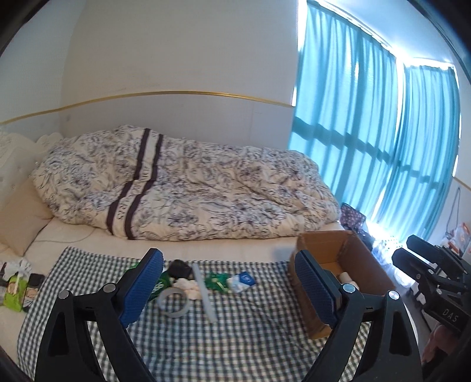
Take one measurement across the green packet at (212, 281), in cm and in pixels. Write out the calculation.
Real size ≈ 6.3 cm
Opposite edges: (204, 281), (227, 283)
Size in pixels = √((227 − 204)² + (283 − 281)²) = 23 px
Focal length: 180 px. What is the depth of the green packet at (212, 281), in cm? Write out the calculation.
Distance from the camera = focal length × real size / size in pixels = 180 × 6.3 / 23 = 49.3 cm
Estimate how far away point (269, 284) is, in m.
0.492
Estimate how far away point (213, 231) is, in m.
0.649
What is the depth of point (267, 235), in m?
0.686
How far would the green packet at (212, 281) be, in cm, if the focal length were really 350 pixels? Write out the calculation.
Distance from the camera = focal length × real size / size in pixels = 350 × 6.3 / 23 = 95.9 cm
